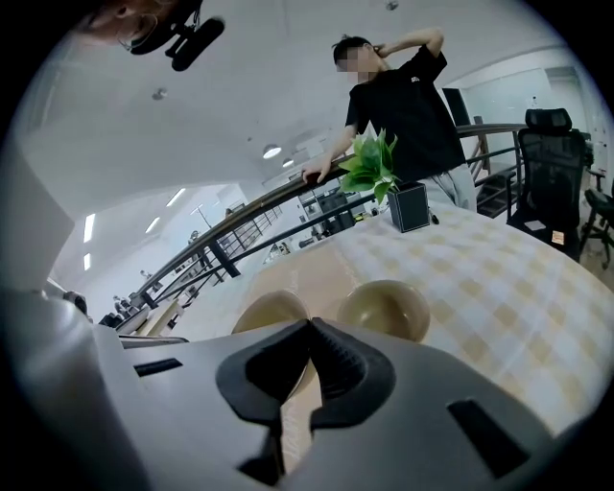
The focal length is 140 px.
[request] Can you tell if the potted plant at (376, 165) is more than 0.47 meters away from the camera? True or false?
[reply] false
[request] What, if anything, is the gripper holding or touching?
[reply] The gripper appears to be gripping the rim of one of the bowl-like containers on the table.
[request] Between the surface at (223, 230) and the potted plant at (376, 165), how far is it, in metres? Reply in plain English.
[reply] Around 0.81 meters, point to point.
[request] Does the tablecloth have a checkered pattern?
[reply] Yes, the tablecloth has a checkered pattern.
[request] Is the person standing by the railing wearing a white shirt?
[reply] No, the person by the railing is wearing a black shirt.
